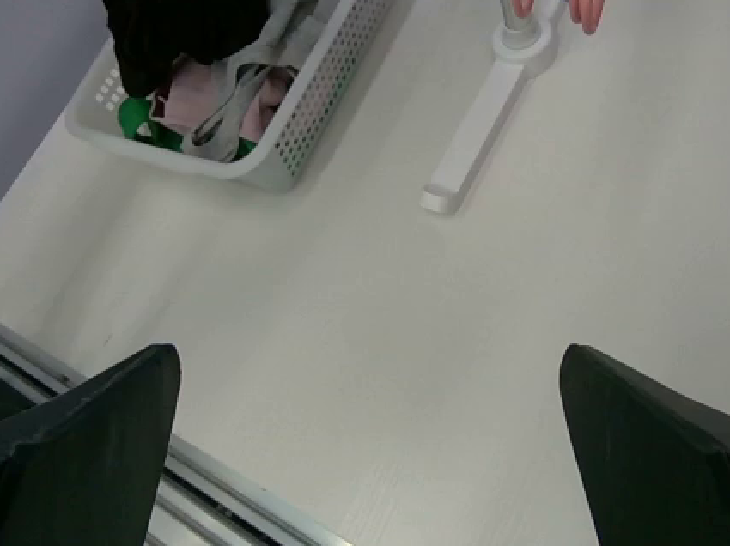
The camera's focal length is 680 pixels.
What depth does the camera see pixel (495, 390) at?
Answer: ~51.3 centimetres
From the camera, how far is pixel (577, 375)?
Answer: ~13.8 centimetres
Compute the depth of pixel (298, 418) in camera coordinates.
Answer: ~56.5 centimetres
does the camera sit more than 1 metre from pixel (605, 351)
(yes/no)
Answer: no
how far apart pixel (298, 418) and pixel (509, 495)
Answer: ~18.5 centimetres
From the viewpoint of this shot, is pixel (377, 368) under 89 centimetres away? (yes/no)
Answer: yes
